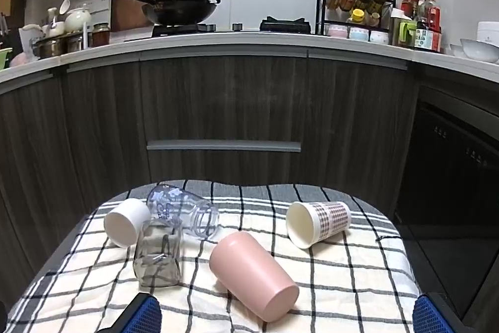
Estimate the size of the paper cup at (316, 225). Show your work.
Actual size ≈ 10.6 cm
Edge pixels: (286, 225), (349, 225)
Size in pixels = 349 − 286 = 63 px
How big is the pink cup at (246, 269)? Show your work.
Actual size ≈ 12.0 cm
Edge pixels: (219, 241), (286, 311)
Size in pixels = √((286 − 219)² + (311 − 241)²) = 97 px
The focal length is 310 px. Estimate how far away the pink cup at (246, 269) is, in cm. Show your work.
Depth = focal length × actual size / size in pixels = 310 × 12.0 / 97 = 38.4 cm
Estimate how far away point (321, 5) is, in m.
1.203
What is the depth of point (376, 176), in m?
1.160
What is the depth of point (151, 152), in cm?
108.7
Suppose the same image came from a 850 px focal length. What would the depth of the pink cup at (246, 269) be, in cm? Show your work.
Depth = focal length × actual size / size in pixels = 850 × 12.0 / 97 = 105.2 cm
